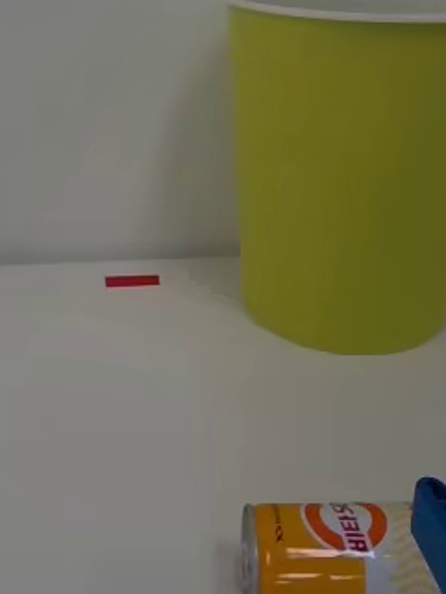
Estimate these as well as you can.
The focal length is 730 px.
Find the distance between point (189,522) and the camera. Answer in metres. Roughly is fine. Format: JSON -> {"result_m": 0.38}
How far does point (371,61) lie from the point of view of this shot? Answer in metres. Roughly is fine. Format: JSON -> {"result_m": 0.41}
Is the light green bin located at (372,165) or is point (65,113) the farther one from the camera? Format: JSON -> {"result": "point (65,113)"}
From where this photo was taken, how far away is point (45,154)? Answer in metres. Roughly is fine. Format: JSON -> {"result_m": 0.60}
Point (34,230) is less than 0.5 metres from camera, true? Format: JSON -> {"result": false}
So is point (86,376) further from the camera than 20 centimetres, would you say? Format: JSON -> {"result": true}
